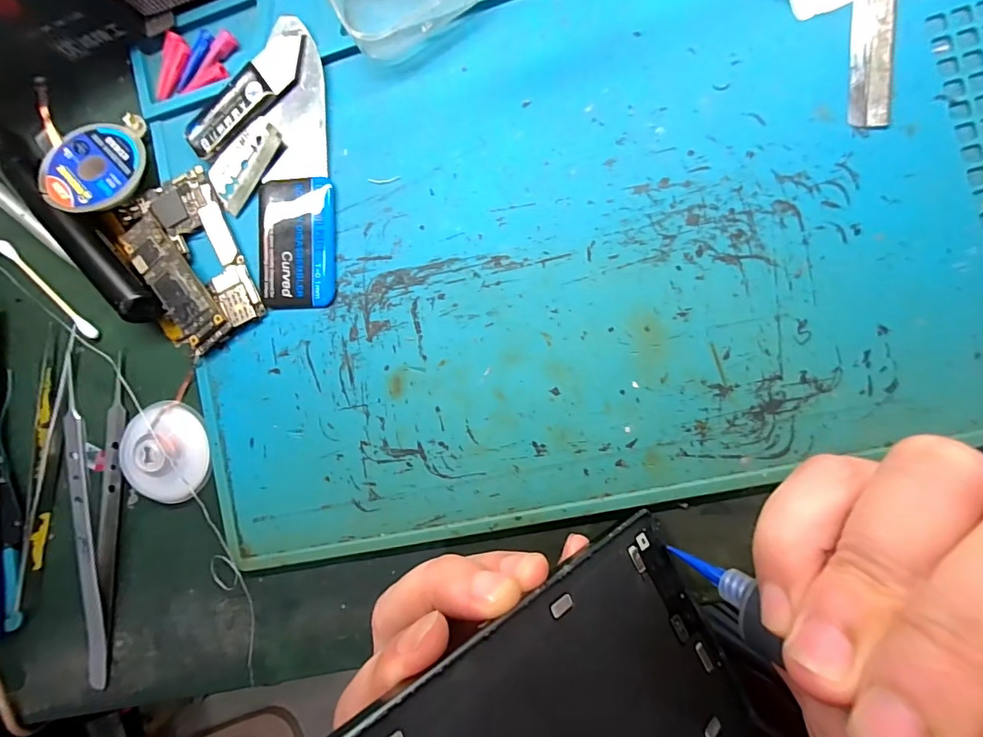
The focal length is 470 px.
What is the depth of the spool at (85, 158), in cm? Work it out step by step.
Endpoints: (41, 163), (147, 163)
Actual size: about 4.7 cm
Size in the image = 147 - 41 = 106 px
Depth = focal length * actual size / size in the image = 470 * 4.7 / 106 = 20.8 cm
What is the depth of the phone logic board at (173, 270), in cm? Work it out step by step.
Endpoints: (152, 189), (227, 337)
Actual size: about 7.4 cm
Size in the image = sqrt((227 - 152)^2 + (337 - 189)^2) = 166 px
Depth = focal length * actual size / size in the image = 470 * 7.4 / 166 = 21.0 cm
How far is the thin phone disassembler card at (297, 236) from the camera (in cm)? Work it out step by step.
Endpoints: (296, 179), (299, 309)
Actual size: about 5.6 cm
Size in the image = sqrt((299 - 296)^2 + (309 - 179)^2) = 130 px
Depth = focal length * actual size / size in the image = 470 * 5.6 / 130 = 20.2 cm
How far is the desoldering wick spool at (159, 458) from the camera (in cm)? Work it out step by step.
Endpoints: (167, 400), (167, 504)
Actual size: about 4.7 cm
Size in the image = 504 - 400 = 104 px
Depth = focal length * actual size / size in the image = 470 * 4.7 / 104 = 21.2 cm
